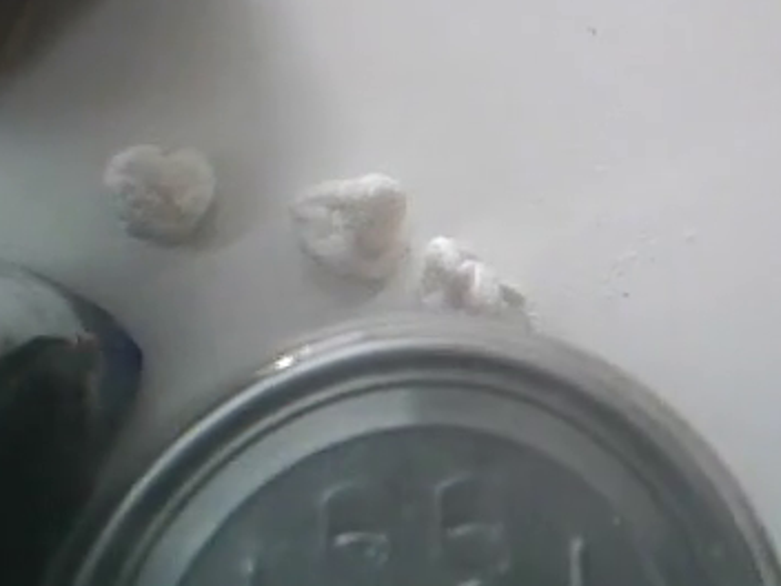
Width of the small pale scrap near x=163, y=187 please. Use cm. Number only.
2.0
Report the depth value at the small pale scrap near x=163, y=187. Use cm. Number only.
21.9
